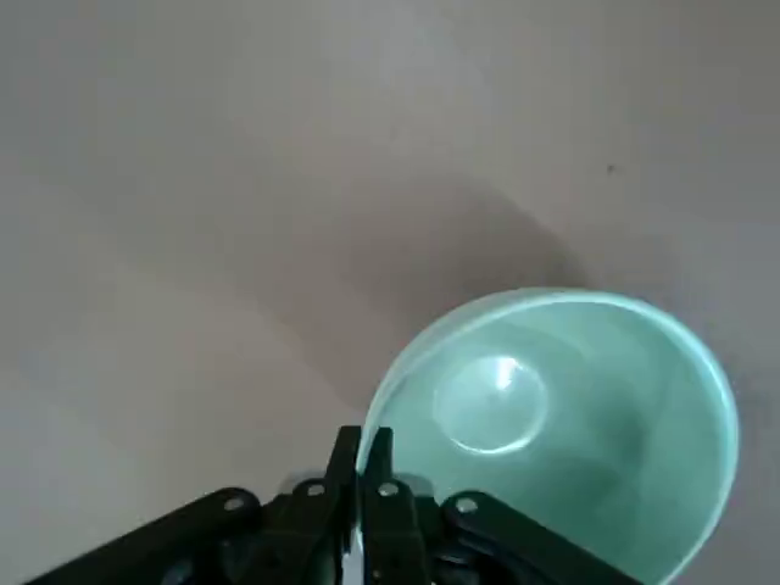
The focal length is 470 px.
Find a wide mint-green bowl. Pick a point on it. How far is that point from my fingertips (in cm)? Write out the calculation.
Where the fingertips would meet: pixel (367, 452), depth ~ 15.6 cm
Wide mint-green bowl: pixel (575, 405), depth ~ 18.5 cm
Ahead = object depth - fingertip depth = 18.5 - 15.6 = 2.9 cm
Right of the fingertips ~ 8.1 cm
Down from the fingertips ~ -0.9 cm
Total distance = sqrt(ahead**2 + right**2 + down**2) = sqrt(2.9**2 + 8.1**2 + (-0.9)**2) = 8.7 cm
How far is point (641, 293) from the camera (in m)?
0.19
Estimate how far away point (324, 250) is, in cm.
20.8
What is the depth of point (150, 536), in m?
0.09
